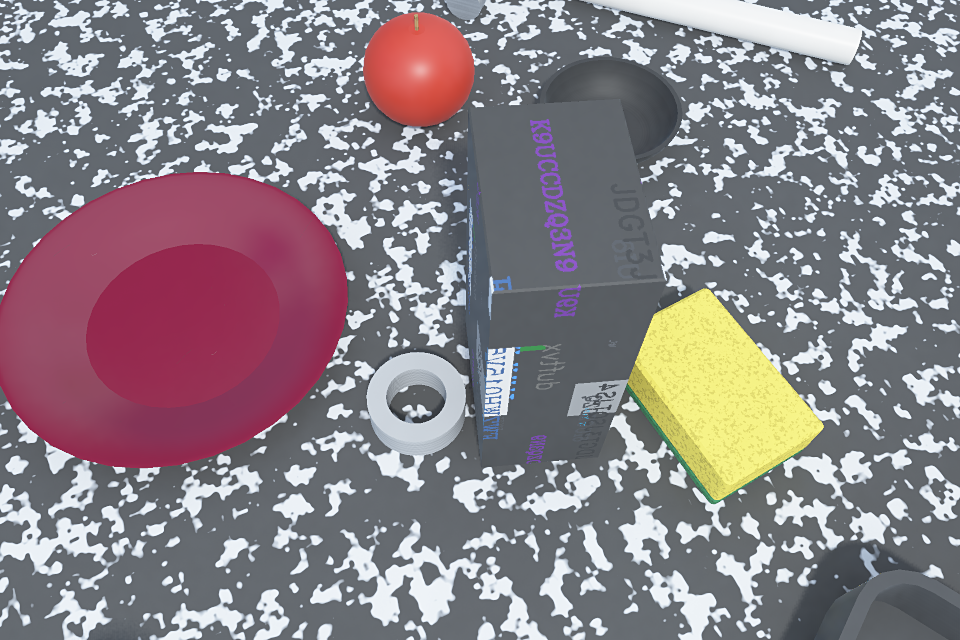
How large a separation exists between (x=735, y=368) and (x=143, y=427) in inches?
12.33

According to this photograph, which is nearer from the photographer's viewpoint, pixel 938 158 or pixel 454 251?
pixel 454 251

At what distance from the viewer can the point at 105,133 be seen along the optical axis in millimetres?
553

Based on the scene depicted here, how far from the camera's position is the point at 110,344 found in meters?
0.468

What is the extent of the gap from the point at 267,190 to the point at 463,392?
180 mm

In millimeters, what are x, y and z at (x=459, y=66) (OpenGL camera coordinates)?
(-13, 159, -519)

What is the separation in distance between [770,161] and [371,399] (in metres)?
0.314

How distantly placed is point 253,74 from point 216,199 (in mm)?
126

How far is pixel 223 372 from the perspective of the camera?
1.510 ft

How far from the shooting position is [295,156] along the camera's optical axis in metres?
0.547

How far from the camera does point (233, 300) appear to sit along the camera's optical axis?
0.484 metres

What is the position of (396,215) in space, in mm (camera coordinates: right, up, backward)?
(-53, 66, -523)

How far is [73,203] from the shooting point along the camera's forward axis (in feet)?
1.716

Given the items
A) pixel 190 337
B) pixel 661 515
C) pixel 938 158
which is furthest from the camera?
pixel 938 158

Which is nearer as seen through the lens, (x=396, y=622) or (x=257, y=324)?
(x=396, y=622)

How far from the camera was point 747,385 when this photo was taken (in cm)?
43.0

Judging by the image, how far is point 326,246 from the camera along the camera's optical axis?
484 mm

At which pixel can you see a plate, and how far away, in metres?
[171,320], 0.477 metres
